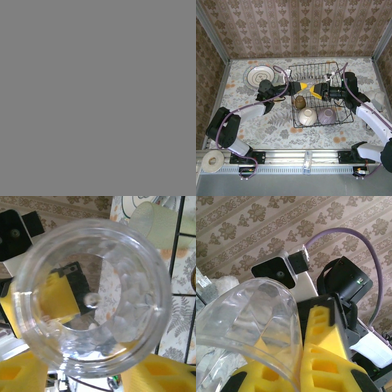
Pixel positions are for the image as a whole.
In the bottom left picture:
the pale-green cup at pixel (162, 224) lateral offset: Right by 13.7 cm
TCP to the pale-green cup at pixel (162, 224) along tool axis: 22.0 cm
